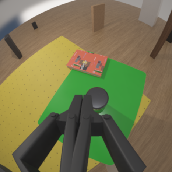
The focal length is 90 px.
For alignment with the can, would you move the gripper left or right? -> right
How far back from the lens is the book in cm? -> approximately 44.1 centimeters
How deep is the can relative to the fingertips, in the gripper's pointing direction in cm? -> approximately 11.9 centimeters
